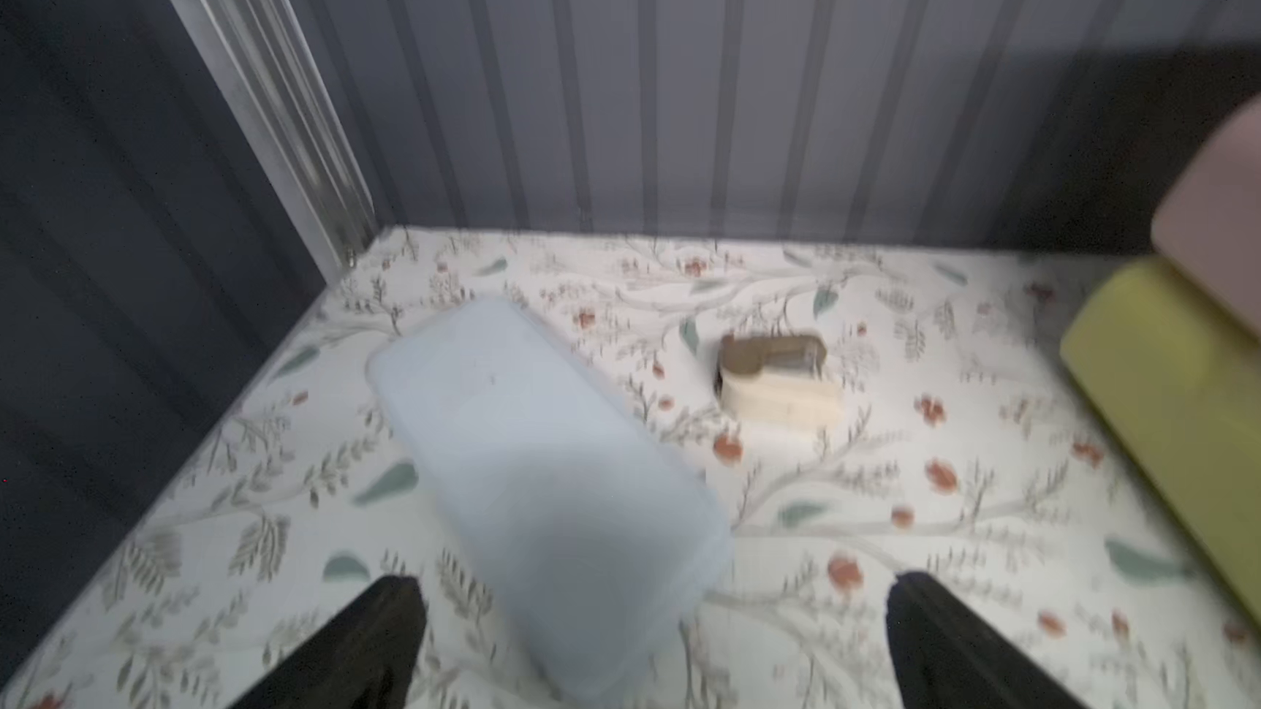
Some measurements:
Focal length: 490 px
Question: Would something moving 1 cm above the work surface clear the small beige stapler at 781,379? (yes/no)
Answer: no

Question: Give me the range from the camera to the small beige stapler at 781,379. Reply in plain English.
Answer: About 25.9 cm.

